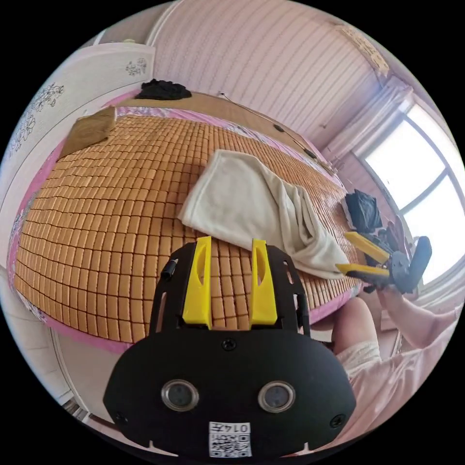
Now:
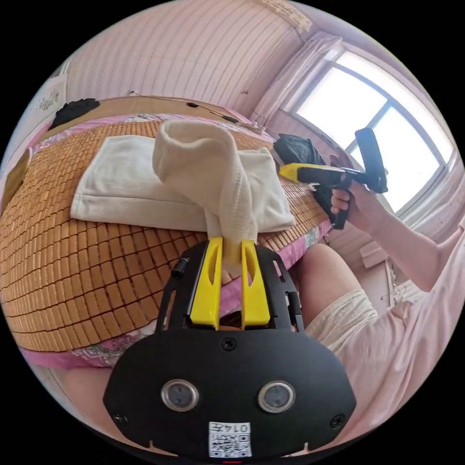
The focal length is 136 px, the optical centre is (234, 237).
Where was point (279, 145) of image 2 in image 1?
[352, 199]
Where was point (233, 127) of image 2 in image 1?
[312, 164]
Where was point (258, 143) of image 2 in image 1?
[331, 188]
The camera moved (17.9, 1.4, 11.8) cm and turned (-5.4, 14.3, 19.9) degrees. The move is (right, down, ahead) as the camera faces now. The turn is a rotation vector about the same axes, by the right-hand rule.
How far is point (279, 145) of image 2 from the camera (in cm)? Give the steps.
Same point in image 1: (352, 199)
Lens distortion: too large to triangulate
Depth by eye ~ 70.4 cm
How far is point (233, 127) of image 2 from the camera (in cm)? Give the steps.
Same point in image 1: (312, 164)
Lens distortion: too large to triangulate
Depth by eye ~ 90.1 cm
